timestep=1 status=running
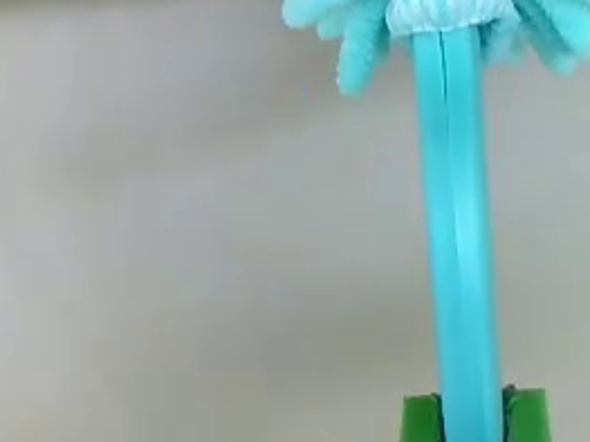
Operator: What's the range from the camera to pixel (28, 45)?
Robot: 36.3 cm
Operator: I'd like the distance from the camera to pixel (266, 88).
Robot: 35.5 cm
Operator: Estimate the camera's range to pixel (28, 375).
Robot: 37.7 cm
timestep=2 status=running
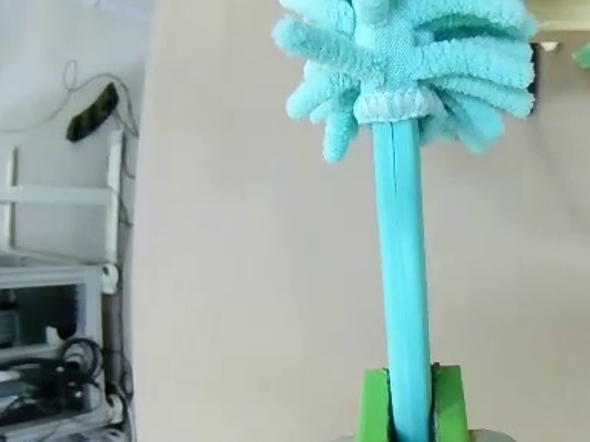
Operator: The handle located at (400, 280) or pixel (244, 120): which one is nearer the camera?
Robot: the handle located at (400, 280)
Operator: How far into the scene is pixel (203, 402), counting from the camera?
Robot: 52.7 cm
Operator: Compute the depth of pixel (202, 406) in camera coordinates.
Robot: 52.9 cm
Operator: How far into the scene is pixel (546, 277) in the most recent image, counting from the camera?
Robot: 33.6 cm
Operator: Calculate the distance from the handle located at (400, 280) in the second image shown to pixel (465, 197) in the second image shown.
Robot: 26.9 cm
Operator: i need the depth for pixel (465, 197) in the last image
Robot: 37.1 cm
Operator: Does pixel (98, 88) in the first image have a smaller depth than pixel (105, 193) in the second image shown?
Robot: yes
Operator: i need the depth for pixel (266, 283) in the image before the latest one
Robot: 36.3 cm
